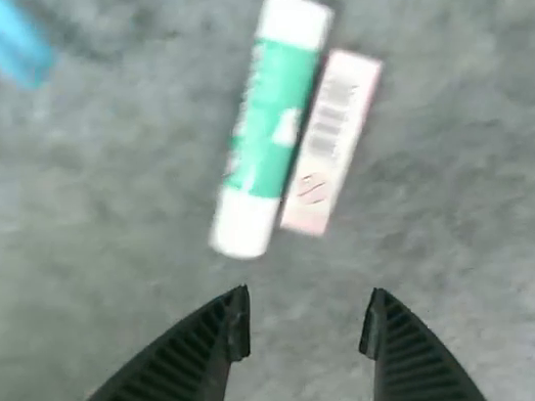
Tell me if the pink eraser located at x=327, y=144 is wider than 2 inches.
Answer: no
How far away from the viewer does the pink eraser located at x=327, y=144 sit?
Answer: 15.8 centimeters
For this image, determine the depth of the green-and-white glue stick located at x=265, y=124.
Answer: 15.2 centimeters
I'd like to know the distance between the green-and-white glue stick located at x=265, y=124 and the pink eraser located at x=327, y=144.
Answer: 2.3 centimeters
